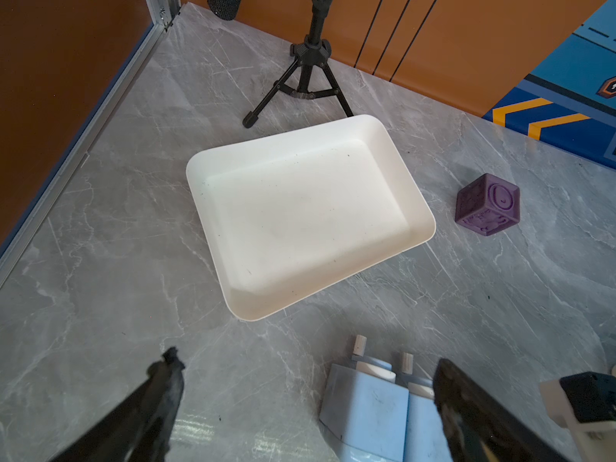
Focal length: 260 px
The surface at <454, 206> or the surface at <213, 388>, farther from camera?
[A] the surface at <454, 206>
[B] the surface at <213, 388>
[A] the surface at <454, 206>

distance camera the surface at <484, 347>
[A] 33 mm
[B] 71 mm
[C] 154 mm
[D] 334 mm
[D] 334 mm

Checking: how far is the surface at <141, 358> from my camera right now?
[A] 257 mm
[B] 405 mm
[A] 257 mm

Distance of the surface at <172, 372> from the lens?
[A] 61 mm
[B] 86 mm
[B] 86 mm

